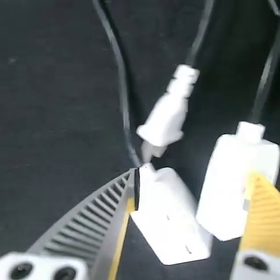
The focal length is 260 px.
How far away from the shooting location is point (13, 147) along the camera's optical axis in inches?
6.22

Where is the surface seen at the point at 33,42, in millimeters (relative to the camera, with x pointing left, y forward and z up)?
(56, 141, 51)

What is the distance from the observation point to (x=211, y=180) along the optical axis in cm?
12.6

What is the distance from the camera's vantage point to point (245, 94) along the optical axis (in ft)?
0.437

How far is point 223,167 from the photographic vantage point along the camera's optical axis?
0.121 m

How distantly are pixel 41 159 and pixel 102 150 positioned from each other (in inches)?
1.45

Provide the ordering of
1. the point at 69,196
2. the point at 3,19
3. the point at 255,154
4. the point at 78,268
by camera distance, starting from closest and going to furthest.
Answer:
the point at 78,268 < the point at 255,154 < the point at 3,19 < the point at 69,196

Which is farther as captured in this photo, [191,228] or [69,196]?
[69,196]

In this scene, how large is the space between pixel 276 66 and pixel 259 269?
0.315 ft

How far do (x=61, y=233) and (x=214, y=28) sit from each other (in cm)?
11.2

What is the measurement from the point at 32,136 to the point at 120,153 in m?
0.051

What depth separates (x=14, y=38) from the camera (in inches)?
5.59

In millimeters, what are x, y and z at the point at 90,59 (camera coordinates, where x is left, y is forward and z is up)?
(26, 139, 42)

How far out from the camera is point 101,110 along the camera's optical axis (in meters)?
0.145

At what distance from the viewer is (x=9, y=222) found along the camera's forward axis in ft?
0.561

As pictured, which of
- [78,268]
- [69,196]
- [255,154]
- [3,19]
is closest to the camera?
[78,268]

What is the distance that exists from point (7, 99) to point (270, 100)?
0.141 meters

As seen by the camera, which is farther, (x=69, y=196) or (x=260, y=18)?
(x=69, y=196)

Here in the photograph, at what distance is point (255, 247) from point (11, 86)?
0.460ft

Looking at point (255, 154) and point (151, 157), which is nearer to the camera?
point (255, 154)

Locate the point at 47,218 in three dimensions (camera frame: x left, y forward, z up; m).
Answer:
(0.057, 0.167, -0.048)

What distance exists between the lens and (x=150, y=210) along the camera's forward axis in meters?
0.134

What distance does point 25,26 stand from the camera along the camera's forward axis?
0.458 feet
